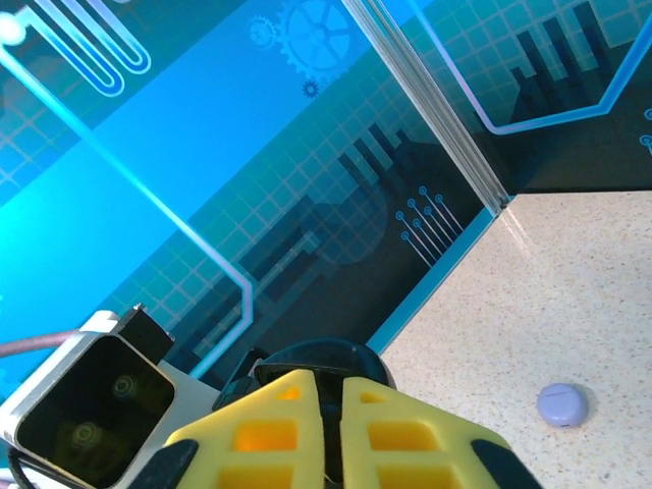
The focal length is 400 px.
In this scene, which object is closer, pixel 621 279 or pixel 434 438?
pixel 434 438

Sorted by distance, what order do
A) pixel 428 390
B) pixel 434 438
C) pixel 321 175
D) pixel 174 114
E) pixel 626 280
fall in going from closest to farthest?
pixel 434 438
pixel 626 280
pixel 428 390
pixel 174 114
pixel 321 175

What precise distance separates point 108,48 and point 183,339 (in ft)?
1.546

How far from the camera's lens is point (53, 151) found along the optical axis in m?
0.580

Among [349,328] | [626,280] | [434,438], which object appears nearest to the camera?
[434,438]

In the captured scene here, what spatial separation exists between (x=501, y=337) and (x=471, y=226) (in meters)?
0.345

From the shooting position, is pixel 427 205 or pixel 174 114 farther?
pixel 427 205

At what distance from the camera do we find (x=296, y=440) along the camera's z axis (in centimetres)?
6.4

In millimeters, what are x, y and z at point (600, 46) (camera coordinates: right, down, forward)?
(349, -259, 504)

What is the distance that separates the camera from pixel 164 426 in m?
0.155

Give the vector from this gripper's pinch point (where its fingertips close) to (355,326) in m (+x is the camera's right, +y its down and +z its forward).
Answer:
(0.054, 0.121, 0.704)

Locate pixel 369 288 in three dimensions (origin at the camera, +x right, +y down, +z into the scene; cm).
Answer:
(8.4, 8.0, 80.0)

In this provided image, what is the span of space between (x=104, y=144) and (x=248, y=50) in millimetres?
278

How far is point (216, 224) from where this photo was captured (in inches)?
26.73

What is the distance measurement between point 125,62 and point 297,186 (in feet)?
1.084

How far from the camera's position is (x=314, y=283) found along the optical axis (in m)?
0.755

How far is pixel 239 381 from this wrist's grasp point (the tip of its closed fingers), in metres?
0.095

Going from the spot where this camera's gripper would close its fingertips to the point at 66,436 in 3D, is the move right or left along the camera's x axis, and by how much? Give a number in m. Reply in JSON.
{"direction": "left", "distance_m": 0.085}

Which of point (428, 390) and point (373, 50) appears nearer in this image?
point (428, 390)

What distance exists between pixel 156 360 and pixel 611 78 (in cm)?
63.5

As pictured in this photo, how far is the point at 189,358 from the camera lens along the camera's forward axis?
2.245 feet

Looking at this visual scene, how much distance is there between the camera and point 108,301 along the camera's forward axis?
628 millimetres

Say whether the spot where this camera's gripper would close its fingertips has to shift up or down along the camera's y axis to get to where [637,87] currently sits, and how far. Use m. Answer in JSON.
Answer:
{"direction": "up", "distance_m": 0.242}

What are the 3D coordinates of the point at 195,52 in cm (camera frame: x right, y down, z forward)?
(-21.3, -31.6, 63.7)

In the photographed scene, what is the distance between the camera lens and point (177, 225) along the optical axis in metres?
0.656

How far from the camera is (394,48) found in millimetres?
739

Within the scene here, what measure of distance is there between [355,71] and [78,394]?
0.730 meters
